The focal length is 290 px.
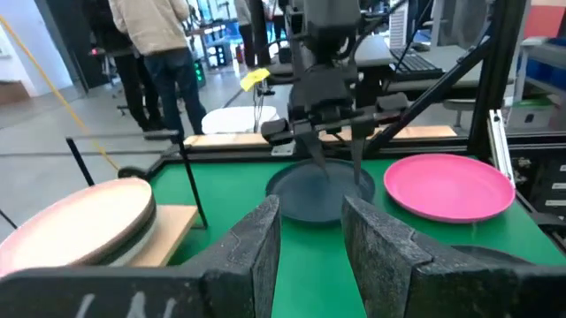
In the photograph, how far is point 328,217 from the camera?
0.464m

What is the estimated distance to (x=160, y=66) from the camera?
2351mm

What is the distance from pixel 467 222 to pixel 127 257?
1.562ft

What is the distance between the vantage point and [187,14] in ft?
7.220

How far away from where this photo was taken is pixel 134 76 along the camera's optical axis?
288.1cm

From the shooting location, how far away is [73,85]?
5.474m

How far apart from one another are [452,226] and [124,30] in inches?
103.36

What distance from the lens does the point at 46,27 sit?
4.986m

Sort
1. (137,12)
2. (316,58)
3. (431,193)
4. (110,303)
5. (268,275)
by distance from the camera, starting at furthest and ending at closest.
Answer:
1. (137,12)
2. (431,193)
3. (316,58)
4. (268,275)
5. (110,303)

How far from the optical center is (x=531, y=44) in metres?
2.013

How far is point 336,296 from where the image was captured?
367mm

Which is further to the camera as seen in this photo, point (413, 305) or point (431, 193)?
point (431, 193)

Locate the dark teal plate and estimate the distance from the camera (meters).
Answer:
(309, 199), 0.523 meters

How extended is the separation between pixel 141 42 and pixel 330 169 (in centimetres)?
223.2

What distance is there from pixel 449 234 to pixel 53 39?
6.806 meters

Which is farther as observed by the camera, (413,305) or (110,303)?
(413,305)

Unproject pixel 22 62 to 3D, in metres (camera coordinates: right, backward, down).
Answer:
(-4.585, -4.951, -1.743)

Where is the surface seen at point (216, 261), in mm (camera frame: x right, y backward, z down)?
(-15, -61, 21)
